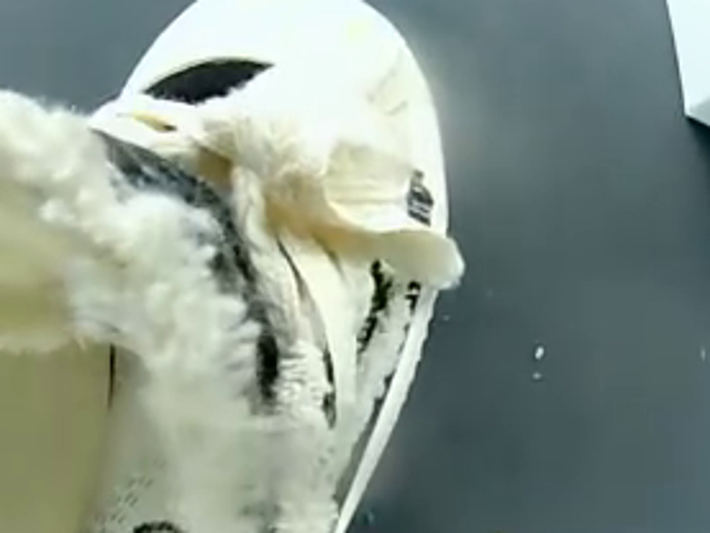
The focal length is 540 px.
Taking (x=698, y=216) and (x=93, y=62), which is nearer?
(x=93, y=62)

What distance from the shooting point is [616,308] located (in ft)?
0.58

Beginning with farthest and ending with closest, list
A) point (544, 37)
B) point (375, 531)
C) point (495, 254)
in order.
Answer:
1. point (544, 37)
2. point (495, 254)
3. point (375, 531)

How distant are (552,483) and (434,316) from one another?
6.9 centimetres

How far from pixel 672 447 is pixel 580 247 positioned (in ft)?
0.27

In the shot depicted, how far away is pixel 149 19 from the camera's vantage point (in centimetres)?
17.6

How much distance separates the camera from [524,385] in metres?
0.17

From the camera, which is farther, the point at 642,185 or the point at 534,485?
the point at 642,185

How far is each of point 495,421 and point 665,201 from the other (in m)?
0.11

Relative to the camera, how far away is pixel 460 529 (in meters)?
0.15

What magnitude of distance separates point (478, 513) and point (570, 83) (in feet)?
0.53

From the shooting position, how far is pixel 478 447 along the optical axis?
0.529 ft

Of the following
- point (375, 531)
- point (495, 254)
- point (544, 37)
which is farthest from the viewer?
point (544, 37)

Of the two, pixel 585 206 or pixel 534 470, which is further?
pixel 585 206

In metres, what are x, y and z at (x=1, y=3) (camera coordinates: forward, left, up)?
(0.171, 0.141, 0.118)

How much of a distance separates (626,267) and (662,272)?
1.8 centimetres

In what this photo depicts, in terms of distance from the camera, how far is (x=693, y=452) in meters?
0.17

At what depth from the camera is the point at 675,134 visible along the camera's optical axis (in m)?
0.20

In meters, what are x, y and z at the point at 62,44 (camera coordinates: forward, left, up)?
(0.170, 0.105, 0.088)

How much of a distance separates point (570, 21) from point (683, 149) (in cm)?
7.0

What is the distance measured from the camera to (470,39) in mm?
189

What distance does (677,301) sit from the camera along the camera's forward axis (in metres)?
0.18

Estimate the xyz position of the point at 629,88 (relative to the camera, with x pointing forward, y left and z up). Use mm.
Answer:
(197, -113, 78)
